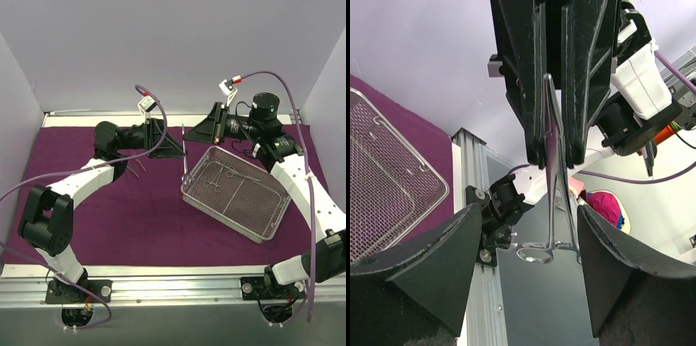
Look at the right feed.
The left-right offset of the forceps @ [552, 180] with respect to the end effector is 0.4 inches to the right.
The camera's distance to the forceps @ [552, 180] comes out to 4.9 inches.
